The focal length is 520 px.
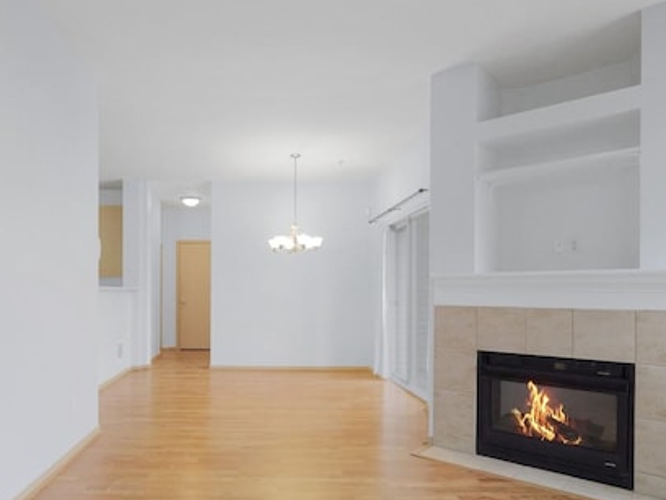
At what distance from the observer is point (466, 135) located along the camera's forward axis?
3.91 meters

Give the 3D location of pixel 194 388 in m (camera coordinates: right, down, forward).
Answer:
(-1.61, 1.61, 5.74)

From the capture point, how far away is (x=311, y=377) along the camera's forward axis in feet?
22.5

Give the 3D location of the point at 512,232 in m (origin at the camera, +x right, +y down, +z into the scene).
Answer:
(1.30, -0.11, 4.08)

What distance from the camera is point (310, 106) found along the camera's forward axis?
457cm

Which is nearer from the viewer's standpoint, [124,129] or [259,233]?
[124,129]

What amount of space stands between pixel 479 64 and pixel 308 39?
1296mm

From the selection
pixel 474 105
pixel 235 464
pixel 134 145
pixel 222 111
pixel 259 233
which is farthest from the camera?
pixel 259 233

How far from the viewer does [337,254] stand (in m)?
7.67

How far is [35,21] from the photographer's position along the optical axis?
8.97 feet

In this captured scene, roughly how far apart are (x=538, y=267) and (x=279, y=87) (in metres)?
2.34

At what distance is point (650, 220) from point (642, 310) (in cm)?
50

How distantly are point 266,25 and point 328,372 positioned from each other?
5199 mm

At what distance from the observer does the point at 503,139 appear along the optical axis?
12.5ft

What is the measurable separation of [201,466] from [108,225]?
17.7ft

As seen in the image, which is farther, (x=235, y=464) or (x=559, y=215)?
(x=559, y=215)

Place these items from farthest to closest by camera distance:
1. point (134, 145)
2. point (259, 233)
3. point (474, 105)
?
1. point (259, 233)
2. point (134, 145)
3. point (474, 105)

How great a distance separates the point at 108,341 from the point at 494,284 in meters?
4.64

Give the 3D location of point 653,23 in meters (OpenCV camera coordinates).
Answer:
(1.74, -1.23, 3.24)

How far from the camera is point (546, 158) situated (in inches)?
156

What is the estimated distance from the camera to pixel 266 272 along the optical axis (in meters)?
7.52

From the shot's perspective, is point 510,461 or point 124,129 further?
point 124,129

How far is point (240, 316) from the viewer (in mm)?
7426
